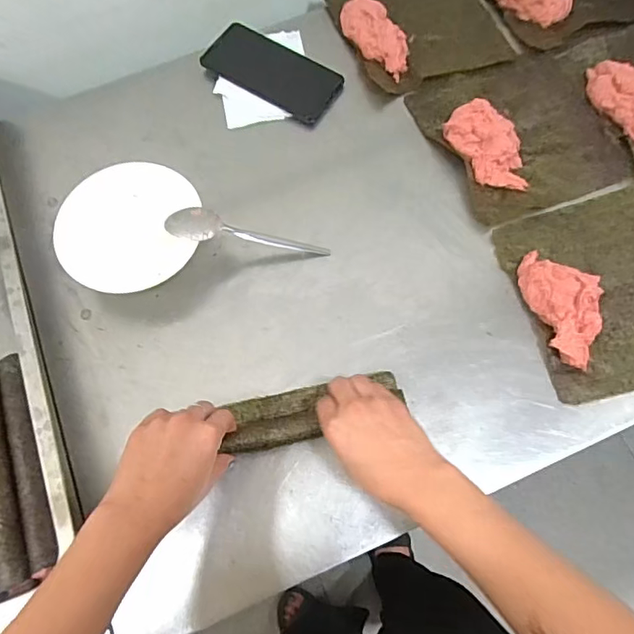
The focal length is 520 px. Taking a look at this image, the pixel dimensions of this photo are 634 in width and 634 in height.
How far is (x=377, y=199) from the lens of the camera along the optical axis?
56.6cm

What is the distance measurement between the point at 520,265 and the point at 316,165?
24.7cm

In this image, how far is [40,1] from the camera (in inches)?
22.33

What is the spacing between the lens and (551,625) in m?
0.296

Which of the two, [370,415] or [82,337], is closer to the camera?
[370,415]

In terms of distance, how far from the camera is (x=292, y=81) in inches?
24.55

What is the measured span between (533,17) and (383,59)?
196 mm

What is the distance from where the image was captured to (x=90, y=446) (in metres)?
0.479

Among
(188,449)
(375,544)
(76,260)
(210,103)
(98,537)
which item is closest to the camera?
(98,537)

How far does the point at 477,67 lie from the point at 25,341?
1.876ft

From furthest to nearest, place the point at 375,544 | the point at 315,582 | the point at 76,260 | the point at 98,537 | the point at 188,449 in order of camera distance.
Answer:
the point at 315,582 → the point at 76,260 → the point at 375,544 → the point at 188,449 → the point at 98,537

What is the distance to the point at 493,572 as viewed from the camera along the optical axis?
0.327 meters

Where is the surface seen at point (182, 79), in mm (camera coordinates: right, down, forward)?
(-163, -288, 625)

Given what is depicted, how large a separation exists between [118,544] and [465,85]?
58.3 centimetres

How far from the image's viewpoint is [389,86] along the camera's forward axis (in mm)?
613

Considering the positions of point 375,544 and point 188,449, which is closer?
point 188,449

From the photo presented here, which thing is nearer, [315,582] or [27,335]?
[27,335]

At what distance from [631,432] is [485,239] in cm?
97.0

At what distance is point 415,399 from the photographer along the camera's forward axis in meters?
0.496

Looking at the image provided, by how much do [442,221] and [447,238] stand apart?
2.0cm

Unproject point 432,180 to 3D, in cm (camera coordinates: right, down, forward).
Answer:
(12.7, -15.0, 56.8)

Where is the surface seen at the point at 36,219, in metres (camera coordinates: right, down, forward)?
(-0.309, -0.107, 0.568)

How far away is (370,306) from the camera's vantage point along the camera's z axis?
0.527 meters
